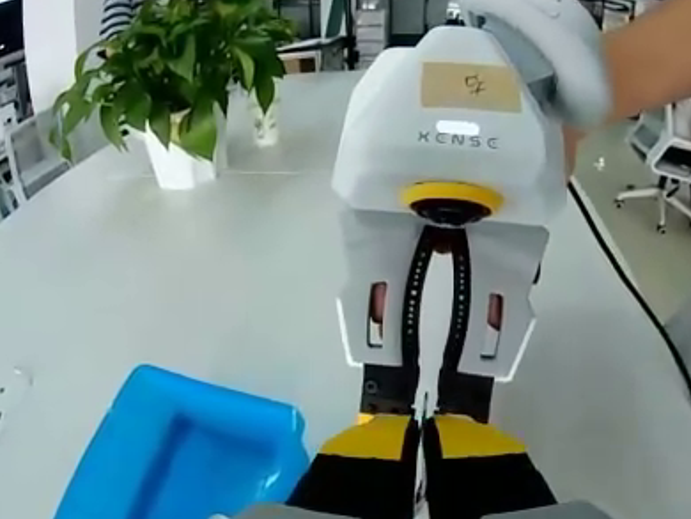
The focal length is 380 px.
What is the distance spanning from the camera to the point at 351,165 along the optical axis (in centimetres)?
9.6

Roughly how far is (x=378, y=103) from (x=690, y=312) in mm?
321

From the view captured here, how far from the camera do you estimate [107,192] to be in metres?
0.613

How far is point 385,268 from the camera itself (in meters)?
0.149

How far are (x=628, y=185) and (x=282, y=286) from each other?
2.719 metres

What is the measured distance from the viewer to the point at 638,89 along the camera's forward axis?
0.142 m

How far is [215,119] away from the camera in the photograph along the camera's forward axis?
0.463 m

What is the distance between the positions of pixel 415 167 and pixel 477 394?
97 millimetres

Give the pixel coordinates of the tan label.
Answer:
[468,87]

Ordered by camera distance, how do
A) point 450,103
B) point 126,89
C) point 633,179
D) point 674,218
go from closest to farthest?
1. point 450,103
2. point 126,89
3. point 674,218
4. point 633,179

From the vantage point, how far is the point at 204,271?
0.378 metres

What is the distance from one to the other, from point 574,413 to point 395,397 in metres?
0.151

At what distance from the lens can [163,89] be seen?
0.424m

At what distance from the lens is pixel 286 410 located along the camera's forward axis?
0.181 metres

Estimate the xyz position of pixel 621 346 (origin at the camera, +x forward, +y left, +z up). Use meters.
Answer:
(0.235, -0.217, -0.074)

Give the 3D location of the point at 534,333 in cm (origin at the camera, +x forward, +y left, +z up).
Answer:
(26.5, -14.7, -6.1)

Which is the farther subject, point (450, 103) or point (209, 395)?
point (209, 395)

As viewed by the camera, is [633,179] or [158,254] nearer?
[158,254]
